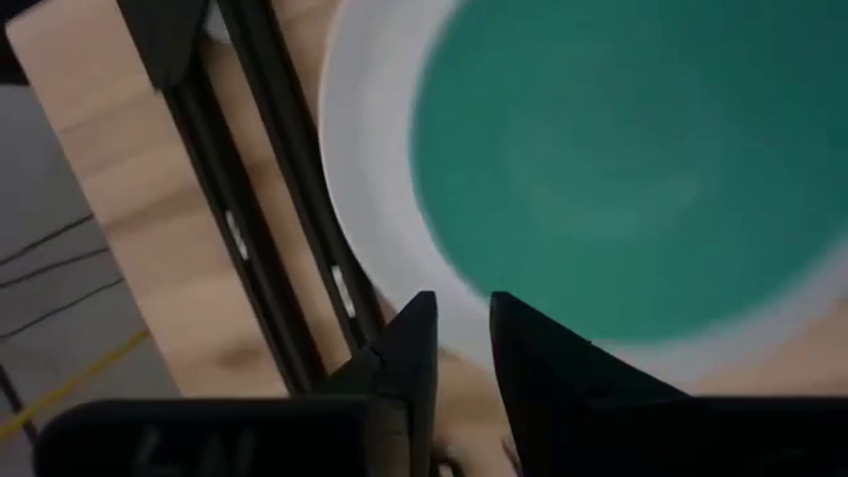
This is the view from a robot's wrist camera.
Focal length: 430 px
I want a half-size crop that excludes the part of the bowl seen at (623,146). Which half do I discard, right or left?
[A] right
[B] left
[A] right

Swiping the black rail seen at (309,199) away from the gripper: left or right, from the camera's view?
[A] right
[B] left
[B] left

